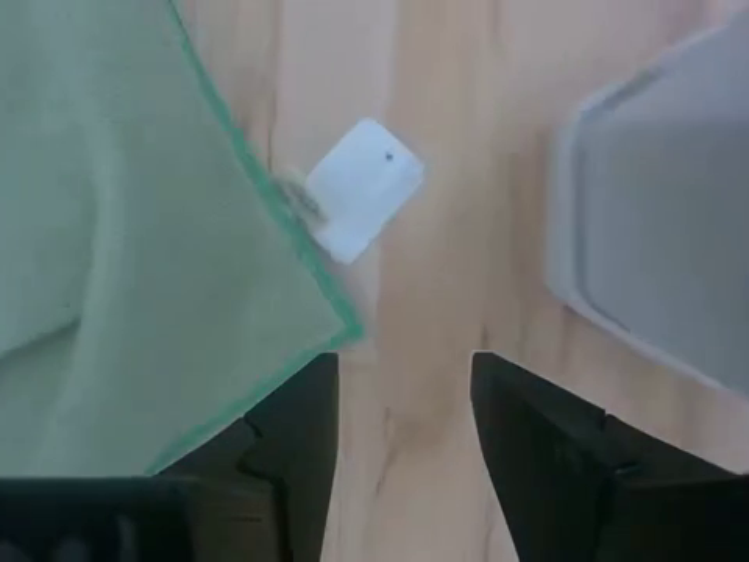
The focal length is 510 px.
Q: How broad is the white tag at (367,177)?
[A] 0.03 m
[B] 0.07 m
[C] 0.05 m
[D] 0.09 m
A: A
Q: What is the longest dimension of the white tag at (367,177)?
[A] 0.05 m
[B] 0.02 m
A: A
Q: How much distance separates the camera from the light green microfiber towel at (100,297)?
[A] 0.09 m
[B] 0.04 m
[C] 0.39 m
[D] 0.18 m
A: D
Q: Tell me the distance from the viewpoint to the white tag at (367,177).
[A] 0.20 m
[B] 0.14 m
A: A
